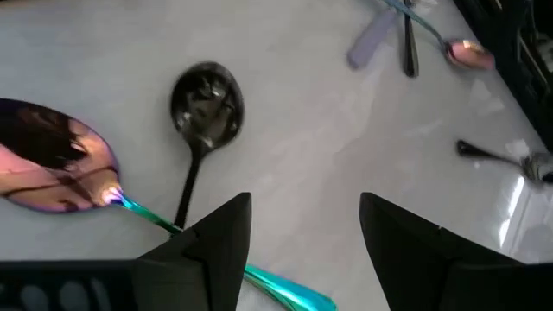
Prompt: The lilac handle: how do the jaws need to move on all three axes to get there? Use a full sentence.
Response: In gripper coordinates, the offset from the fingertips to the lilac handle is 3.2 in right, 2.9 in up and 8.1 in forward.

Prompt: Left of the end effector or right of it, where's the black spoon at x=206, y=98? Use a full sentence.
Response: With respect to the fingers, the black spoon at x=206, y=98 is located on the left.

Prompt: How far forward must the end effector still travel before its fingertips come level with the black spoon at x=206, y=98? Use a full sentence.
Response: For the fingertips to be even with the black spoon at x=206, y=98, the arm must advance 2.6 in.

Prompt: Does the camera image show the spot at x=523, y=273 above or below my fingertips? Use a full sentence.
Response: In the camera image, the spot at x=523, y=273 is below the fingertips.

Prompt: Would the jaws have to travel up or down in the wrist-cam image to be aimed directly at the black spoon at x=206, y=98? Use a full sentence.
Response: Going by the hand-eye camera, the hand must shift toward the black spoon at x=206, y=98 up.

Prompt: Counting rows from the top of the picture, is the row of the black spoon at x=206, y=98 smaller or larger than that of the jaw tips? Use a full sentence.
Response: The row number is smaller for the black spoon at x=206, y=98.

